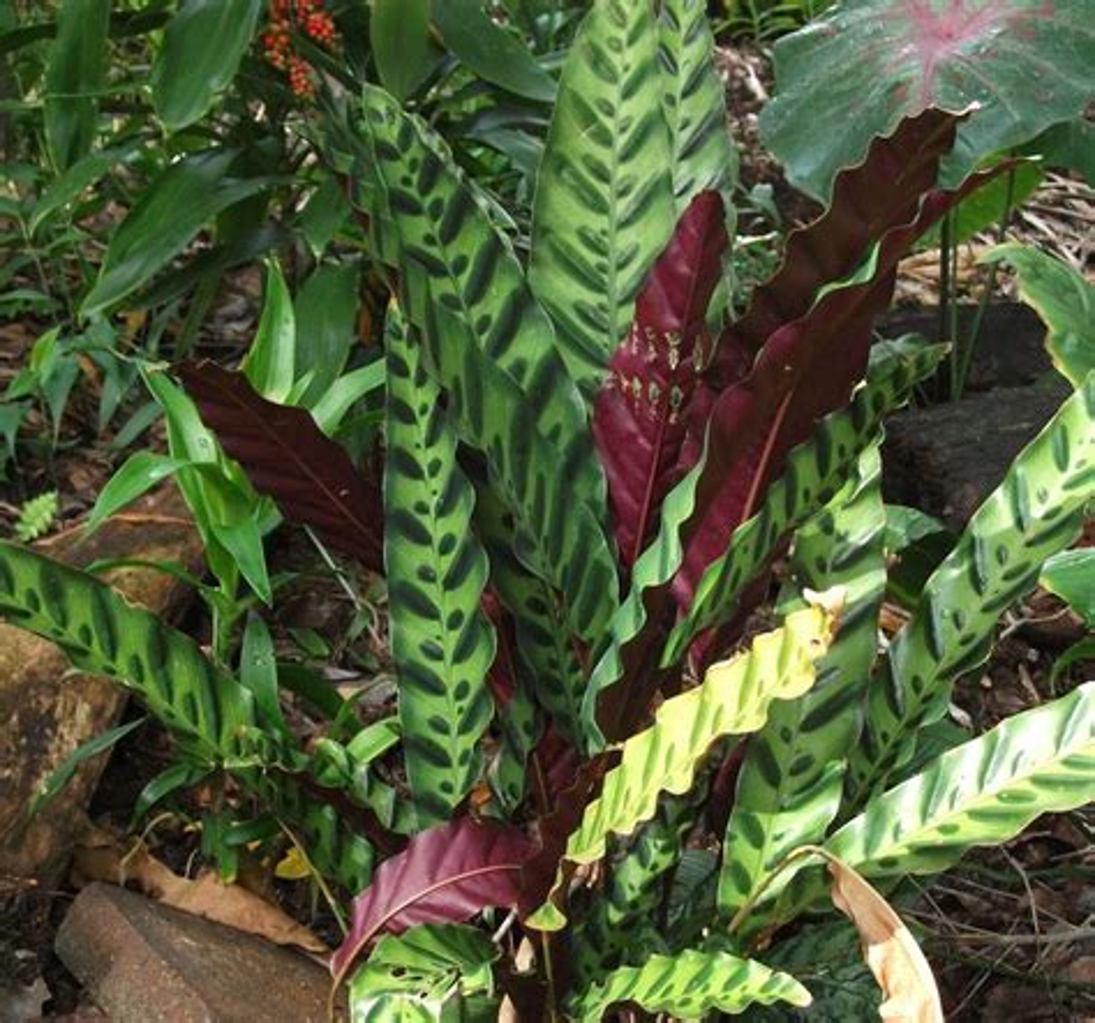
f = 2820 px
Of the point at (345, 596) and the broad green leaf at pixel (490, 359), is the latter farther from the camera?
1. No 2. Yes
1
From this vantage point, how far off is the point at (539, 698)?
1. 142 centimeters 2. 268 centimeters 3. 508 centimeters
1
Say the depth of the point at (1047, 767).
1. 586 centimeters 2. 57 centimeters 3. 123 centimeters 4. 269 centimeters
3
